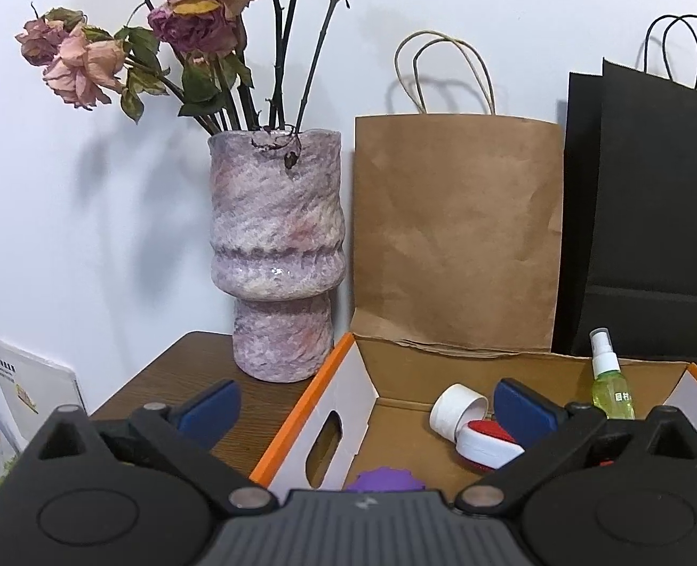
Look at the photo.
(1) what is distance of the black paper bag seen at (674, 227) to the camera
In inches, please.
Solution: 10.5 in.
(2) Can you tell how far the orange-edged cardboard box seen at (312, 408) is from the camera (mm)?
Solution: Roughly 244 mm.
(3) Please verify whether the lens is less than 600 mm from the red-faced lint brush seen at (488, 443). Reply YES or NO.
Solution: YES
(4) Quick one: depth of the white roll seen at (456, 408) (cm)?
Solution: The white roll seen at (456, 408) sits about 28.9 cm away.
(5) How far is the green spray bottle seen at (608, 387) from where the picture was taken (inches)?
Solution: Looks like 10.0 in.
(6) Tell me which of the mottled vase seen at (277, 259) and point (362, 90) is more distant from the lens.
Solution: It would be point (362, 90).
